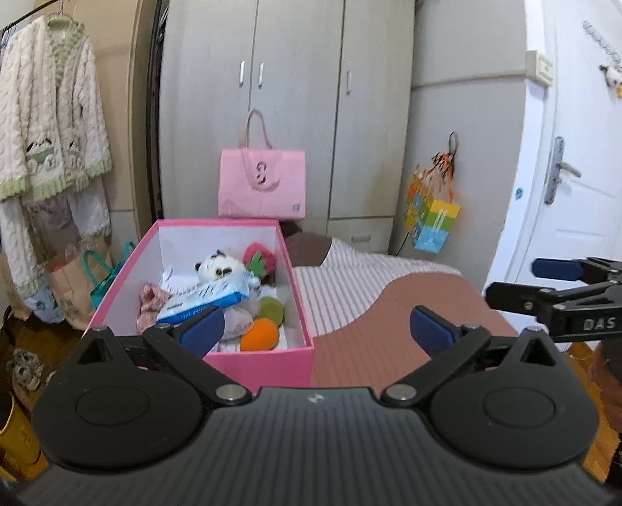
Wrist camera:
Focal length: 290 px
Measured from the camera, pixel column 166, row 180 is 100.7 cm away.
Depth-wise, of pixel column 116, row 288 and pixel column 310, row 172, the nearer is pixel column 116, row 288.
From the lens, pixel column 355, row 234 is about 135.1 cm away.
Along the camera's viewing axis, pixel column 333, row 208 is 126.0 cm out.
From the lens, pixel column 555, row 146 is about 62.1 cm away.
The depth at pixel column 123, row 229 is 112.6 cm.
